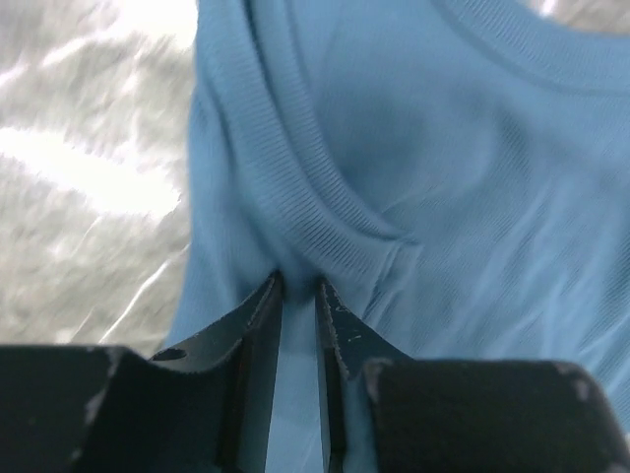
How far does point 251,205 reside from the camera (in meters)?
0.141

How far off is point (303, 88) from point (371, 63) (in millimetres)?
25

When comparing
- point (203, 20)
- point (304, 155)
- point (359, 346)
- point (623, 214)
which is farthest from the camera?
point (623, 214)

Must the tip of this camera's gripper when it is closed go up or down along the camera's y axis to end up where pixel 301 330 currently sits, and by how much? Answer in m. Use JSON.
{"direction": "down", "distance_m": 0.022}

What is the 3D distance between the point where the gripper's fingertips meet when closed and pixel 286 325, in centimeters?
2.4

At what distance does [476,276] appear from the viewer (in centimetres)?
16.7

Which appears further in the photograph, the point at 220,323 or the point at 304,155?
the point at 304,155

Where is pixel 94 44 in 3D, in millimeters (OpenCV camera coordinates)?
(-67, -59, 116)

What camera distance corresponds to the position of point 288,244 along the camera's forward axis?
0.483ft

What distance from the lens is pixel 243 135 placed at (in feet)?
0.431

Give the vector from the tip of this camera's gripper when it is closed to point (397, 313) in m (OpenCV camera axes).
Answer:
(0.043, 0.015, 0.020)

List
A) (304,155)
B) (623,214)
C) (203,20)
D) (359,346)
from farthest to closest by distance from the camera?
(623,214) > (304,155) > (203,20) > (359,346)

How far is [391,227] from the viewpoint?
15.3 centimetres

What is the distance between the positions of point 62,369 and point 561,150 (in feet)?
0.577

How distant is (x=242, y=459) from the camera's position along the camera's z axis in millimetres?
77

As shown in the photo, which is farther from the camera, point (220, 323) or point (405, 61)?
point (405, 61)

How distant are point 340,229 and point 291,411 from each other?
9.5 cm

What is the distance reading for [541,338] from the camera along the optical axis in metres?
0.184

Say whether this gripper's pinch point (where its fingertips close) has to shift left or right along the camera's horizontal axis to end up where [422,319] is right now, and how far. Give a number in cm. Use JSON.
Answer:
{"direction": "right", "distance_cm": 5.5}

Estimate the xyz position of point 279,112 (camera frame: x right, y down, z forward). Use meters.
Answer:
(-0.012, -0.043, 0.132)

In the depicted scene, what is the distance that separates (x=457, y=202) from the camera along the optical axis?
15.3 centimetres

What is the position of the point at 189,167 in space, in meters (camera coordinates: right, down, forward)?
(-0.043, -0.025, 0.134)

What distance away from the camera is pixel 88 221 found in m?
0.136

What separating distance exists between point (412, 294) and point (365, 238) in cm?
3.7

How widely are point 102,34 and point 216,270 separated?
0.280 ft

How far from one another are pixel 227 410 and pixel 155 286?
104 mm
